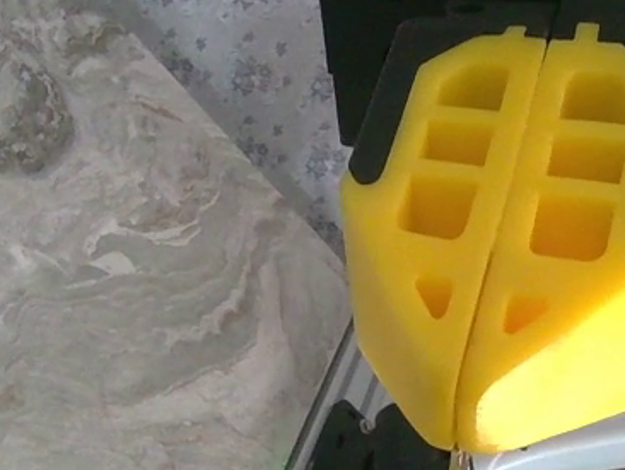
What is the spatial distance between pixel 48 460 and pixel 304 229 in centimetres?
36.9

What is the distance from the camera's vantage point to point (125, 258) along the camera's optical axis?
20.54 inches

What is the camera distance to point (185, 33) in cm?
72.3

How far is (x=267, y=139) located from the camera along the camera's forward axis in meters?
0.75

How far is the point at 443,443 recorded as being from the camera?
8.6 centimetres

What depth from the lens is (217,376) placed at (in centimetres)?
52.3

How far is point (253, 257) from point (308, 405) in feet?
0.48

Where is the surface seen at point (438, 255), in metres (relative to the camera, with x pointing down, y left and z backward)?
(0.003, -0.017, -0.091)

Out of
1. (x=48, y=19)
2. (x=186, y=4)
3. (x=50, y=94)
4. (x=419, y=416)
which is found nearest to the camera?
(x=419, y=416)

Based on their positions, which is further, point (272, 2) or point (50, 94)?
point (272, 2)

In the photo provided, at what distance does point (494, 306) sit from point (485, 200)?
0.02 m

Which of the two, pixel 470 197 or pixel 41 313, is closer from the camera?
pixel 470 197

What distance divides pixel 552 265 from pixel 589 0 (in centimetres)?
5.2

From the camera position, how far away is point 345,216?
0.10 meters

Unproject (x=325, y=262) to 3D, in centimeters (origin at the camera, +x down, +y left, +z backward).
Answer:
(3.0, -1.4, -70.5)

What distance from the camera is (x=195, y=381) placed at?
1.657 feet

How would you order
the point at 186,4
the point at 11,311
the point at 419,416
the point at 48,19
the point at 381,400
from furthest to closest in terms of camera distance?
1. the point at 186,4
2. the point at 381,400
3. the point at 48,19
4. the point at 11,311
5. the point at 419,416

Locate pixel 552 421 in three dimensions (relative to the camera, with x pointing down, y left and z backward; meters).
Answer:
(0.026, -0.034, -0.089)

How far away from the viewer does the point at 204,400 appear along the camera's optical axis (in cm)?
50.1

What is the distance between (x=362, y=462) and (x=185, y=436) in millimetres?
129

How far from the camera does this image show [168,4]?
715 mm

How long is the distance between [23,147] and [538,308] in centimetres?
49.2

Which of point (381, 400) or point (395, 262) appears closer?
point (395, 262)
